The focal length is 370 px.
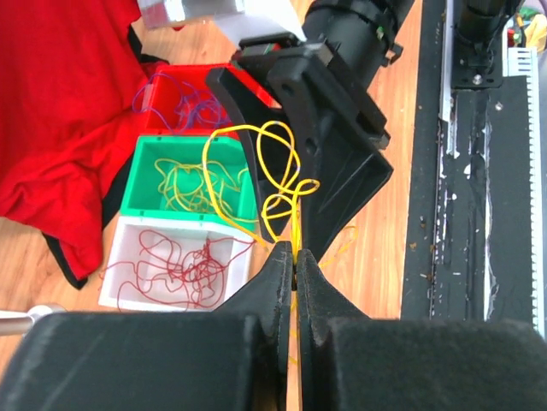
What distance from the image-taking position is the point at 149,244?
563 millimetres

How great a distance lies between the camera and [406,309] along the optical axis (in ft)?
1.545

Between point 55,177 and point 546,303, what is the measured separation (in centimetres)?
70.6

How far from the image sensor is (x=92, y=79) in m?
0.567

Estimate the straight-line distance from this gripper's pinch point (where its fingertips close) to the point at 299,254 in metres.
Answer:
0.016

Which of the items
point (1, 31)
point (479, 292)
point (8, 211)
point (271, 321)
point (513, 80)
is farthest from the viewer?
point (8, 211)

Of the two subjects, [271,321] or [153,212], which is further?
[153,212]

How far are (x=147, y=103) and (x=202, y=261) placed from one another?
25.0 centimetres

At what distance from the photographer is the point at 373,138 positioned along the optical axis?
0.742 ft

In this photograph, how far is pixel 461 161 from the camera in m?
0.502

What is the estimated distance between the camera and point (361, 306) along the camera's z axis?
481 millimetres

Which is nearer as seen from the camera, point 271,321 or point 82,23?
point 271,321

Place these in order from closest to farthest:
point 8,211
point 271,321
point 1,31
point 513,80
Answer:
point 271,321, point 1,31, point 513,80, point 8,211

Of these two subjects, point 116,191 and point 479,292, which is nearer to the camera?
point 479,292

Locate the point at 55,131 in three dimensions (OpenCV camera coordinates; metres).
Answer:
(-0.345, -0.117, 0.603)

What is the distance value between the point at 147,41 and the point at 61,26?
223 mm

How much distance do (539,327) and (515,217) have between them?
5.39 inches

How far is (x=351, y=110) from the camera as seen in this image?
19.9cm

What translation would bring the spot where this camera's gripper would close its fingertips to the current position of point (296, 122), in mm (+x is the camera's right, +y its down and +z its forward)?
(4, -63, 46)

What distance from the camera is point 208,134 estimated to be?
1.702 ft

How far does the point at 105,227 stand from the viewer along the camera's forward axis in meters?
0.613

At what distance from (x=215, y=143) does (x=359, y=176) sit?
32.4cm

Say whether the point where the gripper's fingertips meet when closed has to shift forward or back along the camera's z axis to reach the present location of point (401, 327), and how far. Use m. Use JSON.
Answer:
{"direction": "back", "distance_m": 0.115}

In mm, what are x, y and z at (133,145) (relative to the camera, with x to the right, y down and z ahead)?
(-235, -100, 638)

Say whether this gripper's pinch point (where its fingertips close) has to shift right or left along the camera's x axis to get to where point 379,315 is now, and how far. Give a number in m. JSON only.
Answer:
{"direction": "right", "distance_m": 0.130}

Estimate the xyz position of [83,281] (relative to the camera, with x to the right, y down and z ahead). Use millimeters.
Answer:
(-296, 118, 591)

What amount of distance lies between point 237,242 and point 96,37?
1.131ft
